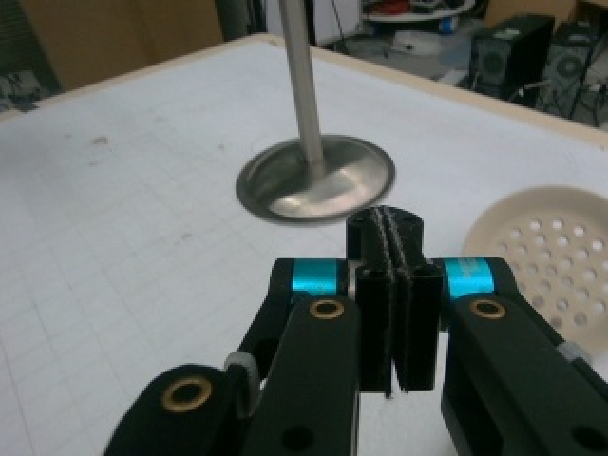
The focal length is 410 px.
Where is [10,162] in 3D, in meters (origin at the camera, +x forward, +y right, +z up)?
(0.488, -0.327, 0.073)

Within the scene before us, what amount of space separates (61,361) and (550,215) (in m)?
0.315

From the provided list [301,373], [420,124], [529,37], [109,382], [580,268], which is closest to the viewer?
[301,373]

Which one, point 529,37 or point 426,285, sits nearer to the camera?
point 426,285

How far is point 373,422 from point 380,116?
34.6 cm

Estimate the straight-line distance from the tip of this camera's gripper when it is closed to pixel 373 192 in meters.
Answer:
0.242

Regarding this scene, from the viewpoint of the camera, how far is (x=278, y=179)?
0.381 meters

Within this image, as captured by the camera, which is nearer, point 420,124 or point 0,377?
point 0,377

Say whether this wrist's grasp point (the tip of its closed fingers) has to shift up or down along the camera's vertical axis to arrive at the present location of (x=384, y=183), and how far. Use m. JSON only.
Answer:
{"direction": "up", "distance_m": 0.045}

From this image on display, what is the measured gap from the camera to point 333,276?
81 mm

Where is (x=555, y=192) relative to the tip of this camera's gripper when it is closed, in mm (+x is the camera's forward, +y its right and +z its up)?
(131, 137, 28)

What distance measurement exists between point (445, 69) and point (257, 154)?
211.6 centimetres

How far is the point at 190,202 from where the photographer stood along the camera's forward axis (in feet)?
1.248

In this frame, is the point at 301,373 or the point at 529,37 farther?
the point at 529,37

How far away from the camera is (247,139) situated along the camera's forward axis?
1.507 feet

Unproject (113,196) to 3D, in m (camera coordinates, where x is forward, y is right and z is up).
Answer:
(0.404, -0.179, 0.030)

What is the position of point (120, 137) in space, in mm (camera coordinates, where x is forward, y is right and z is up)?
(503, -214, 106)

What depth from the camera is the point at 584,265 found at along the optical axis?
0.227 metres

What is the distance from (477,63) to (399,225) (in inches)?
68.22

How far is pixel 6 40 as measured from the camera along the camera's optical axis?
2.269m

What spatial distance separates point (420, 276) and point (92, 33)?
83.43 inches

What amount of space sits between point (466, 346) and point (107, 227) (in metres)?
0.361

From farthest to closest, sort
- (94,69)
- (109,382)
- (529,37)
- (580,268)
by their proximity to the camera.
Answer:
(94,69), (529,37), (109,382), (580,268)

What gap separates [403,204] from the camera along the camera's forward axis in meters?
0.338

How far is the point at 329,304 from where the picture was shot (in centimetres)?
7.0

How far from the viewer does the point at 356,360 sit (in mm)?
56

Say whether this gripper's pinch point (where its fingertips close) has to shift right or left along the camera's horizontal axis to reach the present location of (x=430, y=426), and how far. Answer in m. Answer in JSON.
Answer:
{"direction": "right", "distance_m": 0.045}
